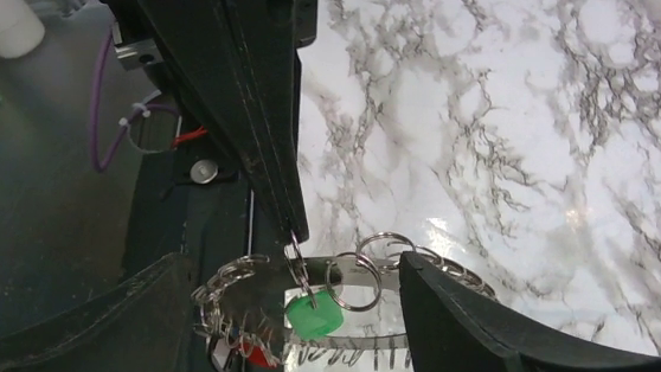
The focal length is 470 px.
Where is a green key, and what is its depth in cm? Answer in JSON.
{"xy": [312, 322], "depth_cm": 18.3}
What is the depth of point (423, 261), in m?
0.131
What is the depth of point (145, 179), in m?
0.498
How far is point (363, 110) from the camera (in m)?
0.495
